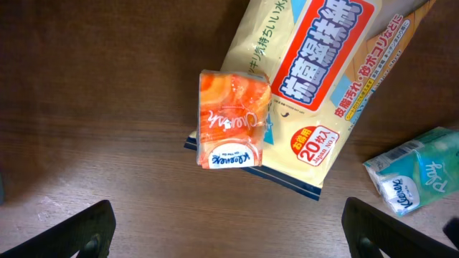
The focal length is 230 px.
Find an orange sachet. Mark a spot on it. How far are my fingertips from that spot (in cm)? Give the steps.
Where the fingertips would meet: pixel (227, 211), depth ~ 9.5 cm
Orange sachet: pixel (234, 94), depth ~ 17.1 cm
Ahead = object depth - fingertip depth = 17.1 - 9.5 = 7.6 cm
Right of the fingertips ~ 0.4 cm
Down from the fingertips ~ -5.9 cm
Straight-line distance = sqrt(ahead**2 + right**2 + down**2) = sqrt(7.6**2 + 0.4**2 + (-5.9)**2) = 9.6 cm
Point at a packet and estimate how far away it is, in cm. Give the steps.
Location: (413, 172)
Opposite edges: (408, 142), (435, 199)
Apparent size = sqrt((435 - 408)**2 + (199 - 142)**2) = 63 px
True size ~ 5.4 cm
Distance from the camera = focal length * true size / apparent size = 230 * 5.4 / 63 = 19.7 cm
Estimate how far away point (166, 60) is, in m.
0.21
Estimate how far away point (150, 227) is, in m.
0.26
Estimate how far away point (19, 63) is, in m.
0.22
